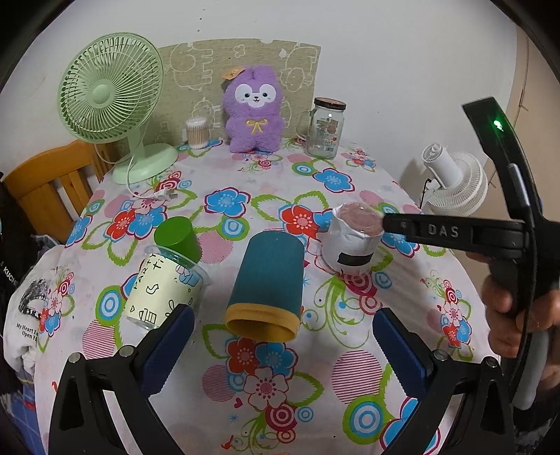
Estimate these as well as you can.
How far from the nearby cream cup at (163, 287) is the surface at (103, 186)? Reply in plain English.
Answer:
roughly 15.9 inches
How far from the surface at (281, 420) is the floral tablecloth at (266, 182)? Reply in plain English.
Answer:
roughly 14.3 inches
How far from the surface at (245, 68) is the teal cup at (268, 280)? Reply in plain English.
Answer:
roughly 19.2 inches
How far from the surface at (279, 283) is the surface at (225, 187)? Reply in plain English.
Answer:
roughly 9.7 inches
How far from the surface at (378, 224) is the surface at (331, 183)? Reply in plain English.
Answer:
roughly 8.3 inches
I'd like the distance from the camera to the surface at (378, 224). Reply in plain English.
Answer:
About 8.5 inches.
Is the nearby cream cup at (163, 287) out past 2.9 inches from the camera?
Answer:
yes
